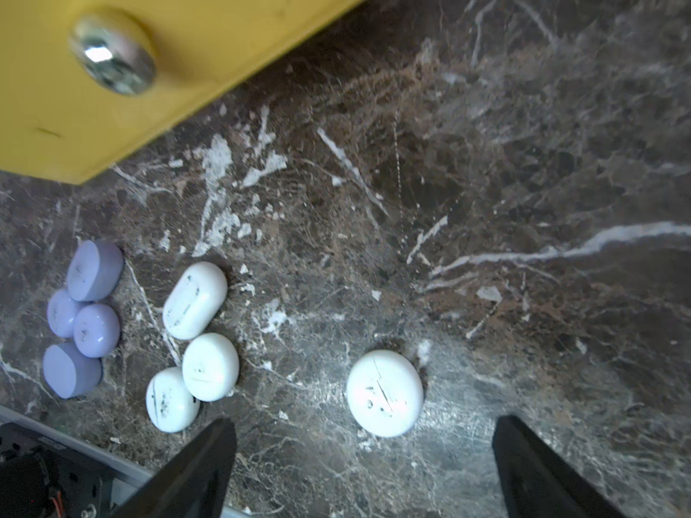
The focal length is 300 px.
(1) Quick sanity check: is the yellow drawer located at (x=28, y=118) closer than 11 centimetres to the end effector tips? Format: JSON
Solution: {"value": false}
